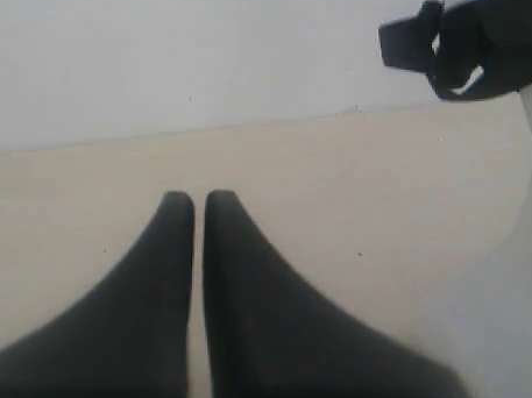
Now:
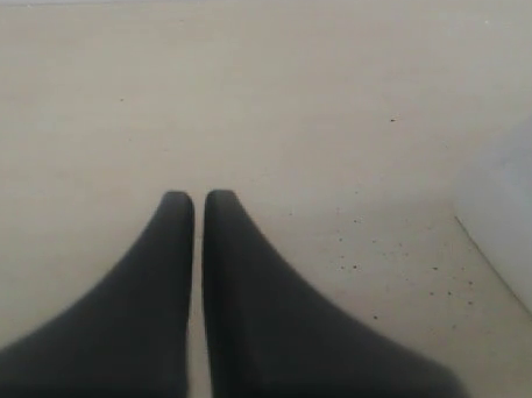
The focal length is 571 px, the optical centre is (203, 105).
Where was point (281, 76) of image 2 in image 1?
[258, 210]
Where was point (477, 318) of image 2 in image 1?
out of view
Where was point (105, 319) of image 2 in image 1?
on the gripper
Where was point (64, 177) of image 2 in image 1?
hidden
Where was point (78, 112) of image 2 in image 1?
[68, 268]
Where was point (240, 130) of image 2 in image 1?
hidden
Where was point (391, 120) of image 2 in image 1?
[363, 252]
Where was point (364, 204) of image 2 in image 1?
hidden
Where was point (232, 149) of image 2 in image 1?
hidden
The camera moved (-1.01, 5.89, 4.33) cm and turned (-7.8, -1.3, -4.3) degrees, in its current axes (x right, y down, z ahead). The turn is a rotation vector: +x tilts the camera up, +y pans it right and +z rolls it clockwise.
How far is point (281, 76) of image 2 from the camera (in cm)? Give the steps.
Same point in image 1: (258, 210)
Lens distortion: small
Without the rotation = (258, 210) rotated by (7.8, 1.3, 4.3) degrees = (265, 136)
Shift in y = 136 - 76 = 60 px
Pixels from centre = 136 - 105 = 31 px
Depth = (focal length * move down - pixels from centre * move ahead) / shift = (571 * 5.89 - 31 * 4.33) / 60 = (3363.19 - 134.23) / 60 = 3228.96 / 60 = 53.8 cm
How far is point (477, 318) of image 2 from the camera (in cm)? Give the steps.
Same point in image 1: out of view, so can't triangulate
Estimated depth ≈ 31.6 cm
